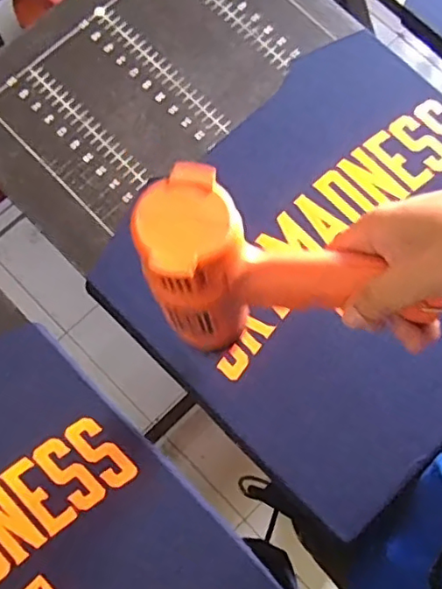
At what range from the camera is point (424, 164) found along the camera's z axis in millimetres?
611

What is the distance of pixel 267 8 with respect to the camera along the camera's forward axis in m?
0.66

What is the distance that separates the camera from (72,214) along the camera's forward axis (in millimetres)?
589

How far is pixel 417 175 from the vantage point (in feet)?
2.00

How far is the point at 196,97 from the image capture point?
0.63 m

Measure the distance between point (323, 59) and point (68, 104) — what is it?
0.28 m

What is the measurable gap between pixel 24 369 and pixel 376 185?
39.3cm

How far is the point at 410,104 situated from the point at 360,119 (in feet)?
0.18

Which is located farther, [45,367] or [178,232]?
[45,367]

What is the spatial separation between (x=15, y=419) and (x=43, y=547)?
4.54 inches

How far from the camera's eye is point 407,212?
32.0 cm

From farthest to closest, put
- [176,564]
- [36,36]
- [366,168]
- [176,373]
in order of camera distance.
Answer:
[36,36]
[366,168]
[176,373]
[176,564]

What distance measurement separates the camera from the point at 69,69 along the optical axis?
63.7 cm

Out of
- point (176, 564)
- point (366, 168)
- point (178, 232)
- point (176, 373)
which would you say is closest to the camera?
point (178, 232)

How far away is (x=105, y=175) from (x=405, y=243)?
1.203 ft

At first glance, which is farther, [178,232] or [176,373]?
[176,373]

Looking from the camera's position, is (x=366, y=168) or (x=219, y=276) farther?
(x=366, y=168)

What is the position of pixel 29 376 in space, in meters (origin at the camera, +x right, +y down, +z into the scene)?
(-0.178, 0.077, 0.535)

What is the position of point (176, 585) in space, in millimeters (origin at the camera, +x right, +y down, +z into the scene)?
(-39, 255, 493)

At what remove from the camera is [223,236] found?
0.32 meters

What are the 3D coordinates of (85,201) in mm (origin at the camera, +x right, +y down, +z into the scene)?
(-137, -92, 592)

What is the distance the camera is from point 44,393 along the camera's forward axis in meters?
0.53

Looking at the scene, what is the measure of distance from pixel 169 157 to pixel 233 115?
91mm
